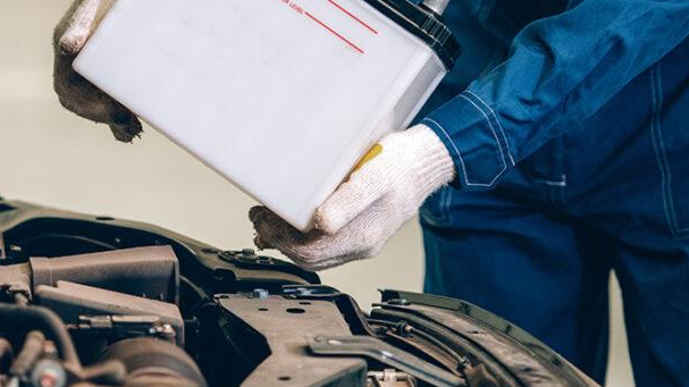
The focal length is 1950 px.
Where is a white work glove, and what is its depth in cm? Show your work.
Position in the image: (363, 202)
Edge pixels: (259, 247), (447, 150)
Size in pixels = √((447 - 259)² + (247 - 150)²) = 212 px
True size ≈ 18.4 cm
Depth = focal length · true size / size in pixels = 1950 · 18.4 / 212 = 169.2 cm
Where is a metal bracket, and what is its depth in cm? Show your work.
Position in the image: (388, 360)
Edge pixels: (313, 337), (465, 385)
Size in pixels = √((465 - 313)² + (385 - 337)²) = 159 px
True size ≈ 13.3 cm
Depth = focal length · true size / size in pixels = 1950 · 13.3 / 159 = 163.1 cm
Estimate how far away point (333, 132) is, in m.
1.660
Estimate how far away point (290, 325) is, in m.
1.681
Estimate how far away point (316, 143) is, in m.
1.659
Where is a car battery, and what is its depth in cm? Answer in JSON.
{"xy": [265, 47], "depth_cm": 168.3}
